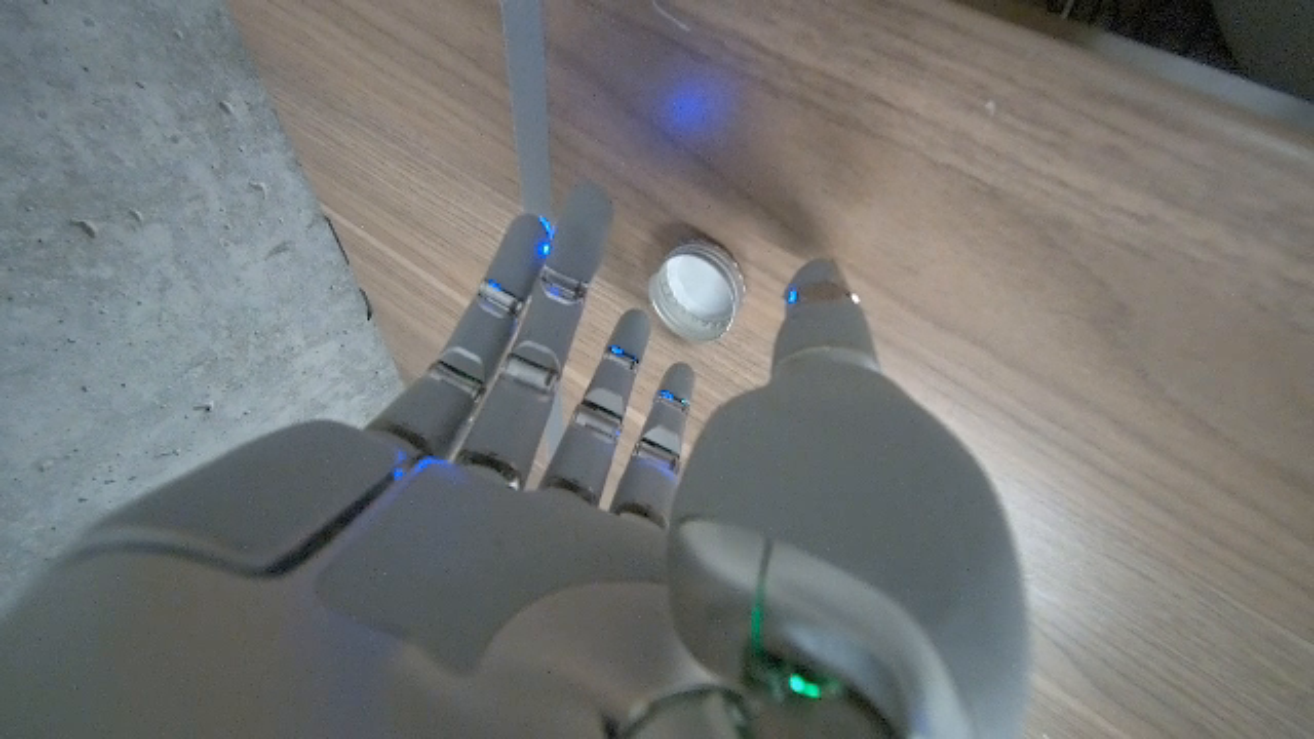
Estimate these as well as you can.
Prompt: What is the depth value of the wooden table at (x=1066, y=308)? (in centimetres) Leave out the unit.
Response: 13

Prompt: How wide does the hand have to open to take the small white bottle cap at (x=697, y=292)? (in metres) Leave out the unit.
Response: 0.04

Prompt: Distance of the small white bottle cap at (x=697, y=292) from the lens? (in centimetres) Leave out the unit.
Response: 19

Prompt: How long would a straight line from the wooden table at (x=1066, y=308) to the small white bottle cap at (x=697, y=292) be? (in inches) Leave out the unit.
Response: 5

